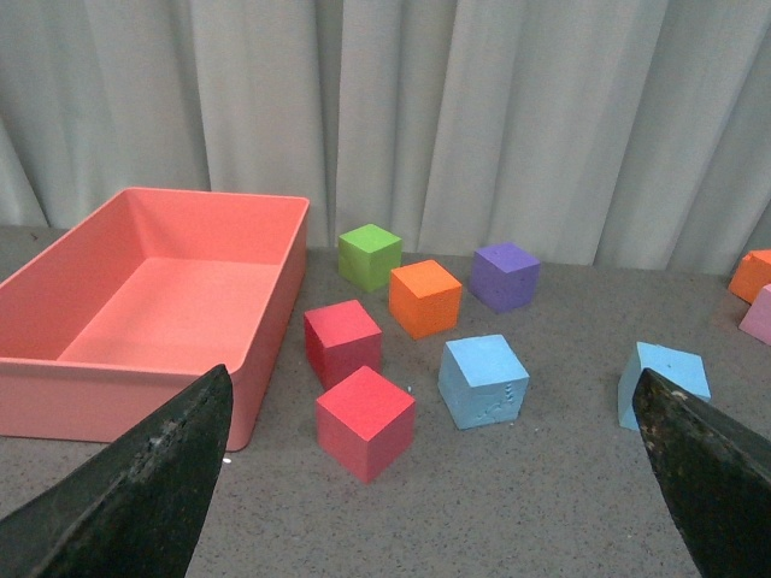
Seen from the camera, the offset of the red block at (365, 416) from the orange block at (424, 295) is 5.9 centimeters to the left, 9.6 centimeters down and 14.6 centimeters back.
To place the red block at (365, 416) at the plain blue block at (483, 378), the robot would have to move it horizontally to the right in the image.
